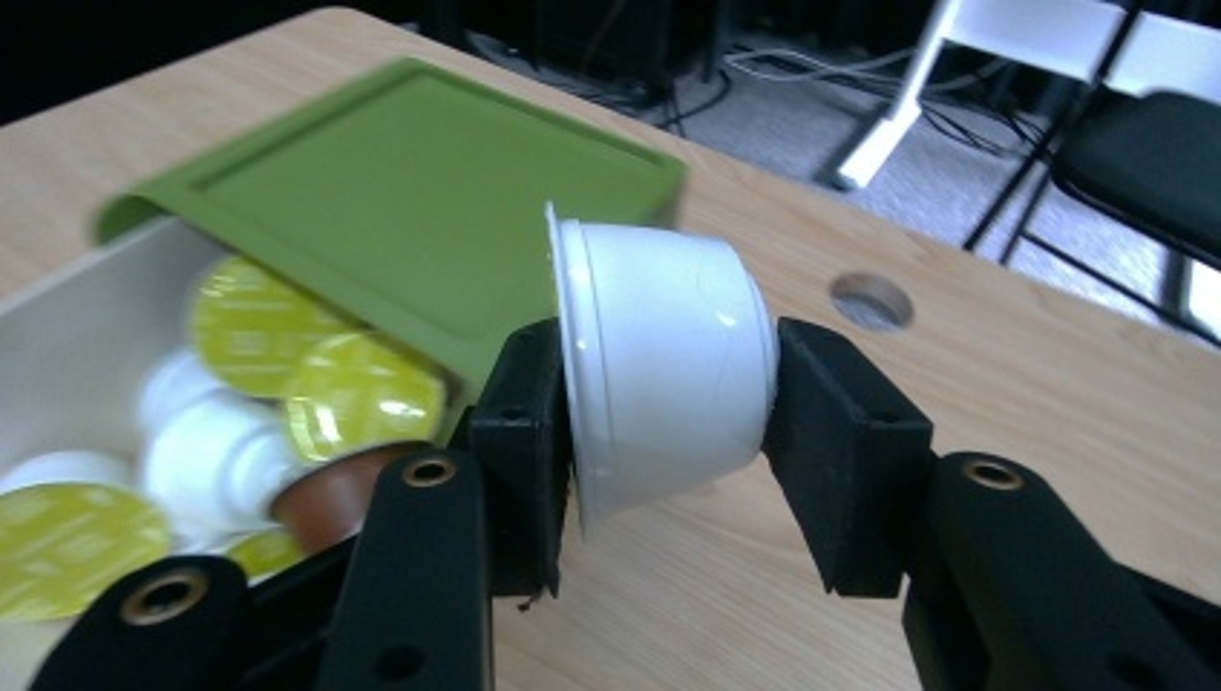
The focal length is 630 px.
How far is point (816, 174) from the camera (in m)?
1.448
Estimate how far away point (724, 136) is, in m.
1.528
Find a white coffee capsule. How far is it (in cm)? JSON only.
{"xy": [666, 372], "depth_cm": 8.8}
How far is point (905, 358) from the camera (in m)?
0.346
